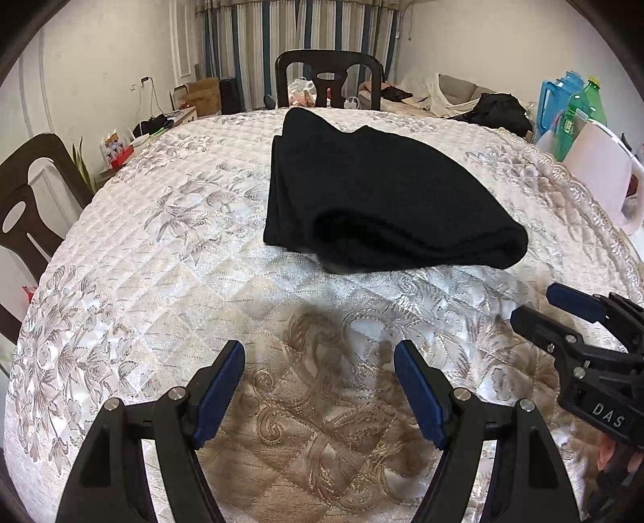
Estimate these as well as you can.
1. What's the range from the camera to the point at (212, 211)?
0.211 m
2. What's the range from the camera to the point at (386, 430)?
0.103 m
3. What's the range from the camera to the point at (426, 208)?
0.173 m
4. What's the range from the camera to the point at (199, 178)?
0.254 m
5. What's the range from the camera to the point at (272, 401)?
0.113 m
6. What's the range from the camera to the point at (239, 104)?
2.877 m
